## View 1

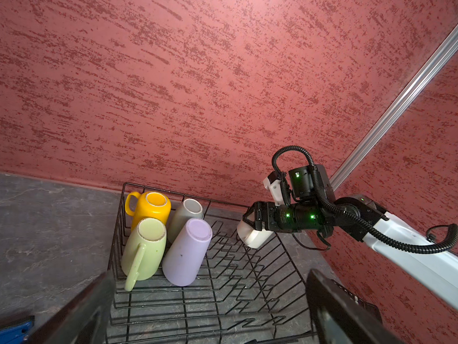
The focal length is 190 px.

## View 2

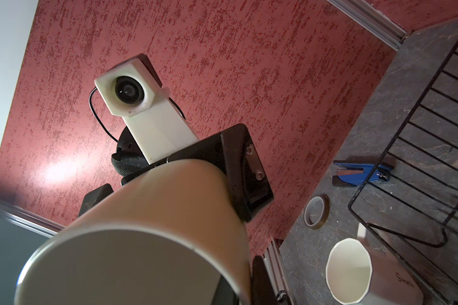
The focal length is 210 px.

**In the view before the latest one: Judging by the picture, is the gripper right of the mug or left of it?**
Right.

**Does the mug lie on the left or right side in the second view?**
Right.

